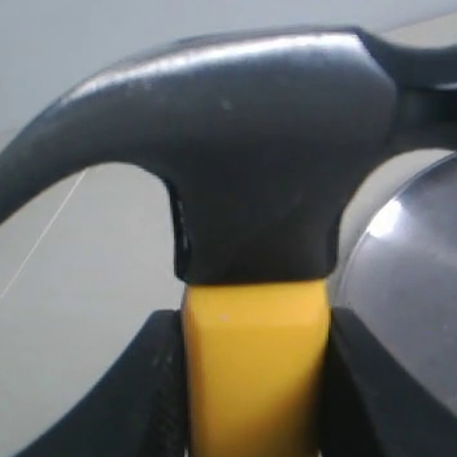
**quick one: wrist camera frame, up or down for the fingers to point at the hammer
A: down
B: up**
B

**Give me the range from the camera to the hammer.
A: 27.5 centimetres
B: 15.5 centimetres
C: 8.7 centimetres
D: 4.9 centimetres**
C

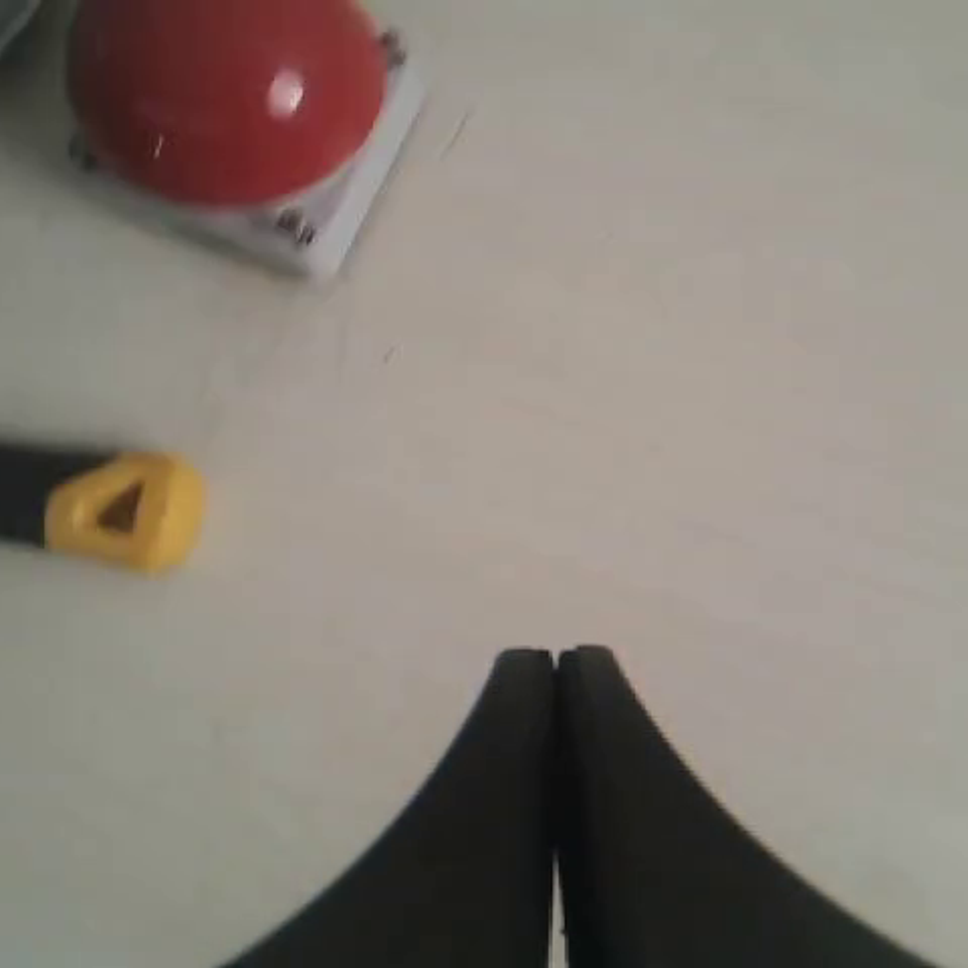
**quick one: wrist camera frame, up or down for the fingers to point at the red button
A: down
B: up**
B

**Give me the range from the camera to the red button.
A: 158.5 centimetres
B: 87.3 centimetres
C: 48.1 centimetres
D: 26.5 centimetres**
D

